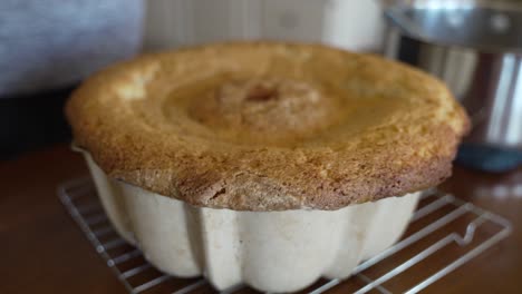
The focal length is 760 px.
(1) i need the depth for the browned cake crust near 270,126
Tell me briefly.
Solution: Its depth is about 0.492 m.
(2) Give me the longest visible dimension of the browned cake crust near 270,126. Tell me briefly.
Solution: Somewhere around 0.255 m.
